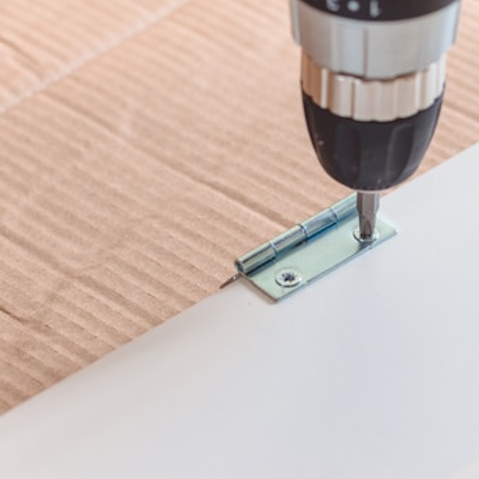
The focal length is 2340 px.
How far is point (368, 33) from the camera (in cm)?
60.9
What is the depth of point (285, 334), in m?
0.663
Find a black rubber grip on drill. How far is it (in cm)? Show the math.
Pixel: (369, 145)
Edge pixels: (313, 144), (427, 147)
Size in pixels = √((427 - 313)² + (147 - 144)²) = 114 px
Real size ≈ 3.1 cm
Depth = focal length · real size / size in pixels = 2340 · 3.1 / 114 = 63.6 cm
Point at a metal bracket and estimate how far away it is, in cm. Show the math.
Pixel: (309, 250)
Edge pixels: (248, 278), (381, 219)
Size in pixels = √((381 - 248)² + (278 - 219)²) = 145 px
Real size ≈ 4.3 cm
Depth = focal length · real size / size in pixels = 2340 · 4.3 / 145 = 69.4 cm
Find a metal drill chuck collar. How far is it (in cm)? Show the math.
Pixel: (372, 92)
Edge pixels: (303, 90), (443, 93)
Size in pixels = √((443 - 303)² + (93 - 90)²) = 140 px
Real size ≈ 3.7 cm
Depth = focal length · real size / size in pixels = 2340 · 3.7 / 140 = 61.8 cm
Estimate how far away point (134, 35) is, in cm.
85.4
